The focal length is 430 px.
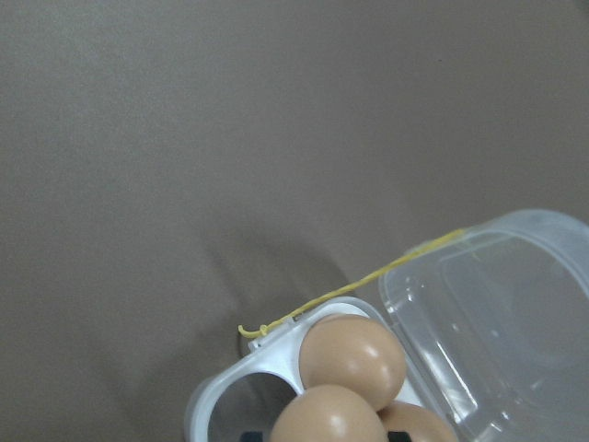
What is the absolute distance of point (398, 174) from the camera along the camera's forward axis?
286mm

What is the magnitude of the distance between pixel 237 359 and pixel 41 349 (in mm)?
84

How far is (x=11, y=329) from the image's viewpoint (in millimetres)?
177

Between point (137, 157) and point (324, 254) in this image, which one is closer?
point (137, 157)

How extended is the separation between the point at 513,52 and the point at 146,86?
32.6 centimetres

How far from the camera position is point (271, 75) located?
10.71 inches

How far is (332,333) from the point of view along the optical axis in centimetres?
18.1

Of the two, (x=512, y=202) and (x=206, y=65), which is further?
(x=512, y=202)

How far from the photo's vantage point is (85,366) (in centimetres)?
18.2

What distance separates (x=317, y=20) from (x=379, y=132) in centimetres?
9.2

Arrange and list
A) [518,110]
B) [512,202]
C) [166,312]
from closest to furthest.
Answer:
[166,312] → [512,202] → [518,110]

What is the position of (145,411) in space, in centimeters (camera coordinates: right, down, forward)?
(-6.5, 8.1, 18.5)

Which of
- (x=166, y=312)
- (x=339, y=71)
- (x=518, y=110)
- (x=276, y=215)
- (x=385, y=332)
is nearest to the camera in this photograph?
(x=385, y=332)

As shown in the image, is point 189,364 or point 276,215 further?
point 276,215

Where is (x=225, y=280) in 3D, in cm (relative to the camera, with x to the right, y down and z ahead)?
(-3.6, 2.9, 21.8)

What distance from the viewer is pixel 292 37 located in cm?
28.9

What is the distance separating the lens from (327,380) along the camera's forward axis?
17.3 centimetres

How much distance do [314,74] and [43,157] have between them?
0.559ft

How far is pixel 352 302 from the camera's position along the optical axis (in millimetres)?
206

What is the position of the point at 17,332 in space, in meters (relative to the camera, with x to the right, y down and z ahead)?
(-0.115, 0.045, 0.177)

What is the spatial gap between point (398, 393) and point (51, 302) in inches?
5.98

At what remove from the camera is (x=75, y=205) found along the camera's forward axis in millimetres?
202

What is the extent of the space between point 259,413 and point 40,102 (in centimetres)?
18.5
